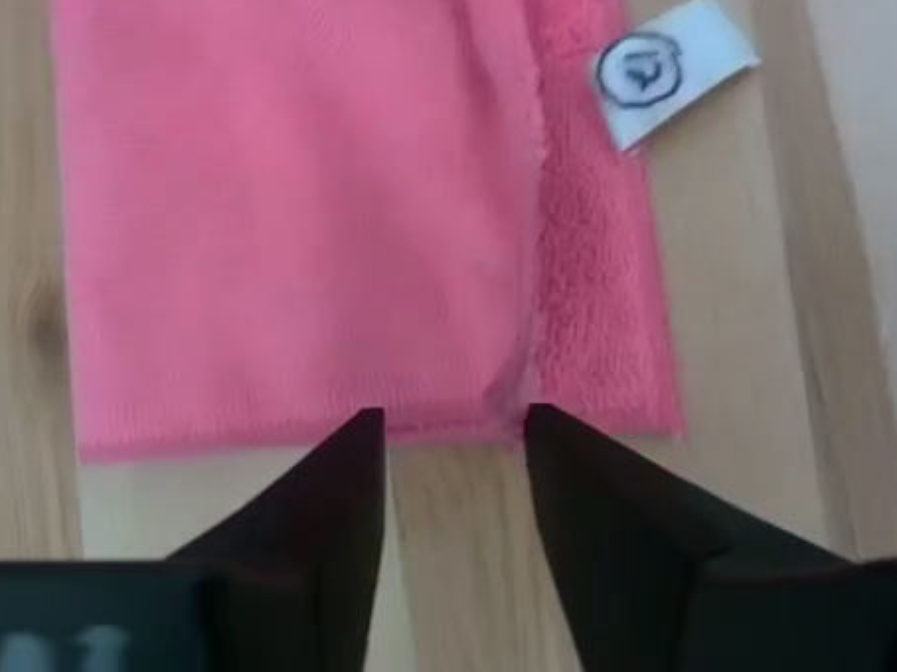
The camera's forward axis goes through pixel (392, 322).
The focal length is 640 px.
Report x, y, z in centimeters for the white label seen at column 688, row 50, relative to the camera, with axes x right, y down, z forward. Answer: (6.2, -5.7, 13.3)
